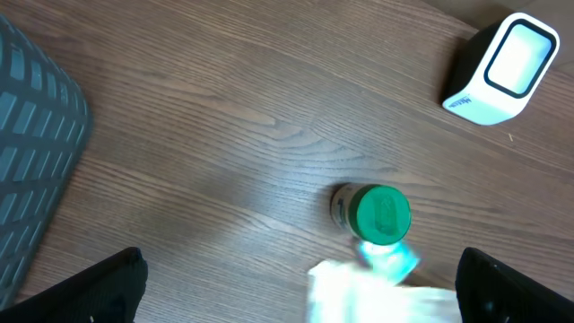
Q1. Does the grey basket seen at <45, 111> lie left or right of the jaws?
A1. left

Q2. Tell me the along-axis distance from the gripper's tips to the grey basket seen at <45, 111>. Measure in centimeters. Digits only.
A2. 14.6

